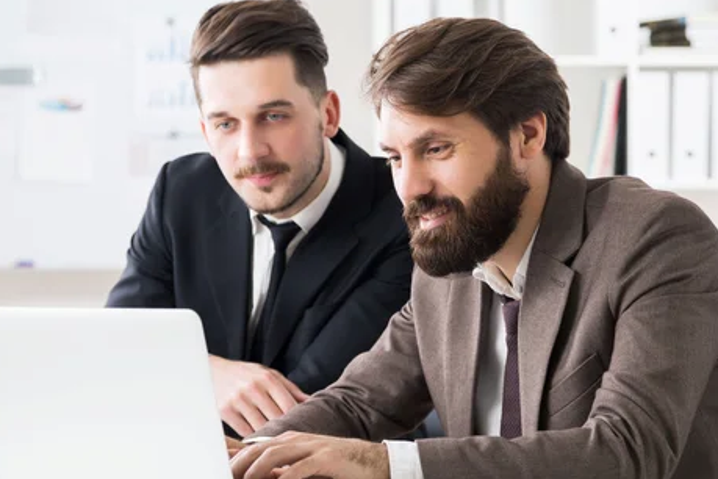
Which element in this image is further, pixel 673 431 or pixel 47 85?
pixel 47 85

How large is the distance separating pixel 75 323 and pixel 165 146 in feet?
8.57

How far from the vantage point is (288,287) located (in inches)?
102

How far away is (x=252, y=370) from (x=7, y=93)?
6.09 ft

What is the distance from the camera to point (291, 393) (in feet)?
7.75

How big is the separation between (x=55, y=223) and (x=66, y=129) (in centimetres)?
27

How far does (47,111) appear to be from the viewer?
395 centimetres

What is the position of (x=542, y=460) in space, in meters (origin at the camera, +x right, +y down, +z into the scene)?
(0.20, 0.25, 1.53)

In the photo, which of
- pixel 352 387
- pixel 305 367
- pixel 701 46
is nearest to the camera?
pixel 352 387

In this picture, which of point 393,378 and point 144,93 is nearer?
point 393,378

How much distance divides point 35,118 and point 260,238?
1.50 m

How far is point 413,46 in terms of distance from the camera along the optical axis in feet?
6.21

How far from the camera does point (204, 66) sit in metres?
2.56

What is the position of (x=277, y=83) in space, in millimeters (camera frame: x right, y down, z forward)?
(-150, -287, 2525)

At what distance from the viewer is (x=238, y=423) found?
2382 millimetres

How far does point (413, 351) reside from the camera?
83.7 inches

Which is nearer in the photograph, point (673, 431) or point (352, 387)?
point (673, 431)

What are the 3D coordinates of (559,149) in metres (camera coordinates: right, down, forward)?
(0.30, -0.13, 2.02)

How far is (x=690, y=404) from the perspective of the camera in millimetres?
1672

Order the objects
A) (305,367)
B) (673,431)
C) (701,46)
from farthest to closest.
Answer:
(701,46), (305,367), (673,431)

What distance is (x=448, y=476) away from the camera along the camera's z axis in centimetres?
150

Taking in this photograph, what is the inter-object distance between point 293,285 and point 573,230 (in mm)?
827

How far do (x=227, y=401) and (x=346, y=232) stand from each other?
1.40 ft
